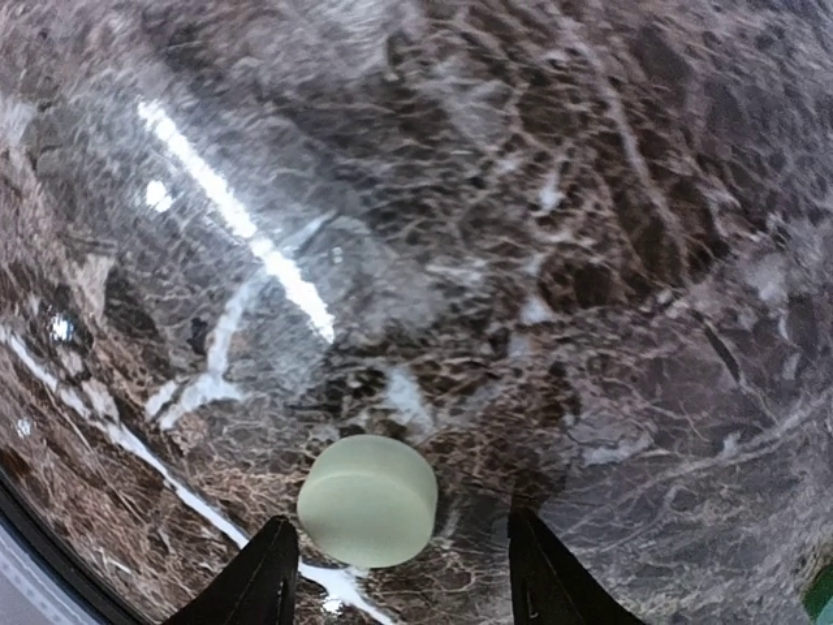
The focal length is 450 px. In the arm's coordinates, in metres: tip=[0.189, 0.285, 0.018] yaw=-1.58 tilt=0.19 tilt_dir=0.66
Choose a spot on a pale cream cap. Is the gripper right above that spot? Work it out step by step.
Pale cream cap: pixel (370, 501)
Spot straight below the gripper: (405, 540)
Gap right in the picture ≈ -0.006 m
Gap up in the picture ≈ 0.016 m
Picture right, in the arm's axes = (cos(yaw), sin(yaw)) = (cos(-1.58), sin(-1.58)) = (-0.009, -1.000)
Picture up, in the arm's axes = (-sin(yaw), cos(yaw)) = (1.000, -0.009)
Move = gap right × picture right + gap up × picture up = -0.006 × (-0.009, -1.000) + 0.016 × (1.000, -0.009) = (0.016, 0.006) m
New position = tip + move = (0.189, 0.285) + (0.016, 0.006) = (0.205, 0.291) m
Distance to move = √(0.016² + 0.006²) = 0.017 m
Lined up (within 0.02 m)? 0.017 < 0.02, so yes
